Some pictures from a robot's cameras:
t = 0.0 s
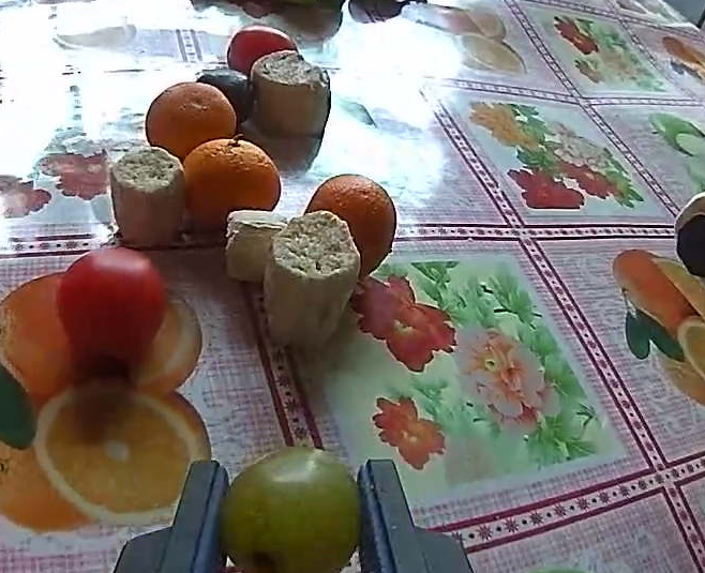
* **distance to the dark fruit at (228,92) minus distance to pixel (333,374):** 62 mm
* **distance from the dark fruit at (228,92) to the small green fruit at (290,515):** 205 mm
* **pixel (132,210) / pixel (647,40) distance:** 483 mm
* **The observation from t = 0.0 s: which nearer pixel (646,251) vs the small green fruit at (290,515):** the small green fruit at (290,515)
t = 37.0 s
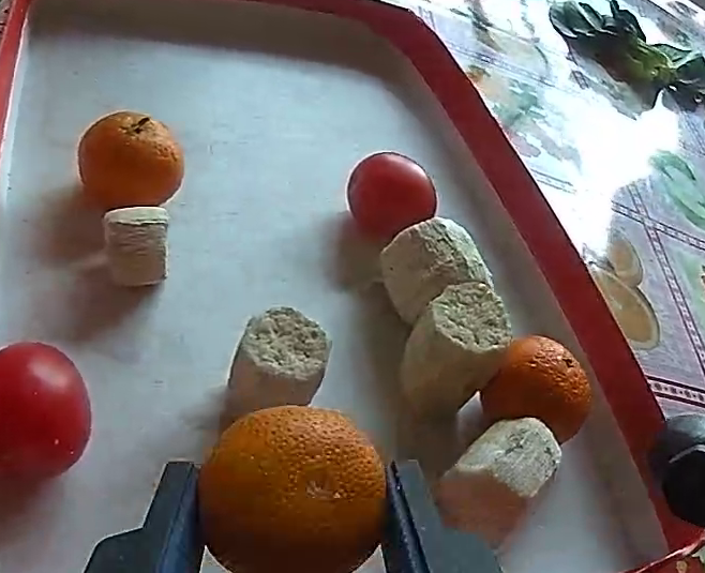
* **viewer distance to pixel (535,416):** 185 mm
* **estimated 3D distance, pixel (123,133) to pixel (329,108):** 122 mm
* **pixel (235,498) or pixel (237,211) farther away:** pixel (237,211)
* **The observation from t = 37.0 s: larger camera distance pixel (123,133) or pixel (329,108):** pixel (329,108)
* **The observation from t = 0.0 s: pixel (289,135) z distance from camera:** 287 mm
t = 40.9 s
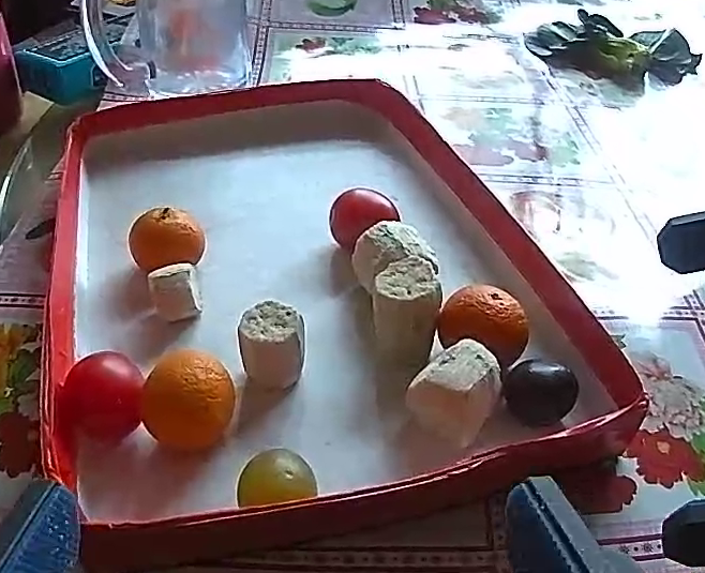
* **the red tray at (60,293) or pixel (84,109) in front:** the red tray at (60,293)
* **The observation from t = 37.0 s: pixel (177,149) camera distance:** 207 mm
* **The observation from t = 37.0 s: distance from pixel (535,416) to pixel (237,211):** 123 mm
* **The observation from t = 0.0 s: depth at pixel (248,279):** 211 mm
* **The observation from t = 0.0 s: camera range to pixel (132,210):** 207 mm
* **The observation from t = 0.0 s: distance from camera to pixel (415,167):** 296 mm
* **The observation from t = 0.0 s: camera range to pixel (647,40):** 505 mm
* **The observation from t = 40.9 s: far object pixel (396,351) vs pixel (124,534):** pixel (396,351)
